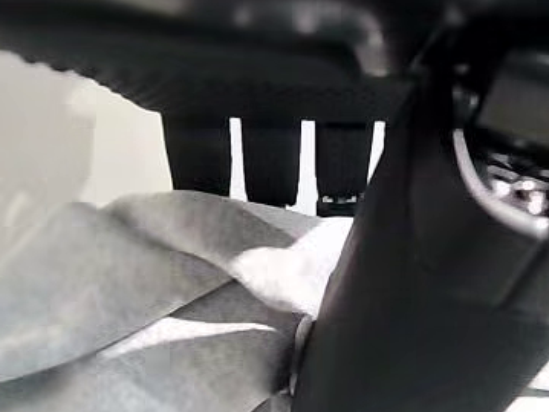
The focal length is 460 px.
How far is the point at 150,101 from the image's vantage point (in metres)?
0.095

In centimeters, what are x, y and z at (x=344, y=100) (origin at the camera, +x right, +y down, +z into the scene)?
(1.3, -1.9, 8.8)

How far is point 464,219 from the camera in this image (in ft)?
0.195

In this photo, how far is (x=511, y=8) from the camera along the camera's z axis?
0.055 m

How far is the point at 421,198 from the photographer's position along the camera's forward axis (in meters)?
0.064

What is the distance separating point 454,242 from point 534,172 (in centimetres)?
1.6

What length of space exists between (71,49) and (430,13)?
0.046 m

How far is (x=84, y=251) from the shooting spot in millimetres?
108

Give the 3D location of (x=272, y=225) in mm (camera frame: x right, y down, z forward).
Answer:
(0, 5, 104)

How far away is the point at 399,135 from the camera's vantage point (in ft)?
0.221

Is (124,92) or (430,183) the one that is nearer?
(430,183)

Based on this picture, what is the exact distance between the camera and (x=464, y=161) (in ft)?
0.195

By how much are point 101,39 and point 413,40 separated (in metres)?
0.039

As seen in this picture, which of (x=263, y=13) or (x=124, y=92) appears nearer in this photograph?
(x=263, y=13)

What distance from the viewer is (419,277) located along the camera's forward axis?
0.068 metres

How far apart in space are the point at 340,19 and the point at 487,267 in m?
0.036

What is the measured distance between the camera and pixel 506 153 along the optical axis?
2.48 inches

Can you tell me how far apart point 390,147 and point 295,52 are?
0.063 feet

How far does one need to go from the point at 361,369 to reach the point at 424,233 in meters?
0.031

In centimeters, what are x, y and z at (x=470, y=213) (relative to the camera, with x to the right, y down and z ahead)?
(2.5, 0.1, 5.9)
